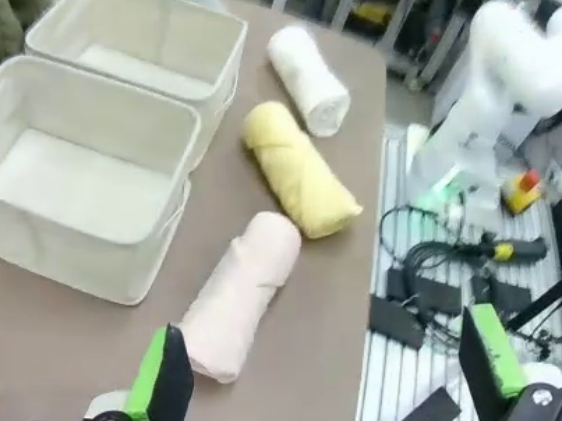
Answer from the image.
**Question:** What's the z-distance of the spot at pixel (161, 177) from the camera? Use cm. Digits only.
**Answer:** 70

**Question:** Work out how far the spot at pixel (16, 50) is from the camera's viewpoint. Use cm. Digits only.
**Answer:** 65

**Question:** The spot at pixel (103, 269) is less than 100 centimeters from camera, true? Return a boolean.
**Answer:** true

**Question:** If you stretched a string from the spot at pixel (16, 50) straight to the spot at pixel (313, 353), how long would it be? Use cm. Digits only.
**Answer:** 59

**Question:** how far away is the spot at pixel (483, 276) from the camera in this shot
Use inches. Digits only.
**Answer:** 37

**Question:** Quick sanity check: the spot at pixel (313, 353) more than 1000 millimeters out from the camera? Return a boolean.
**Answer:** false

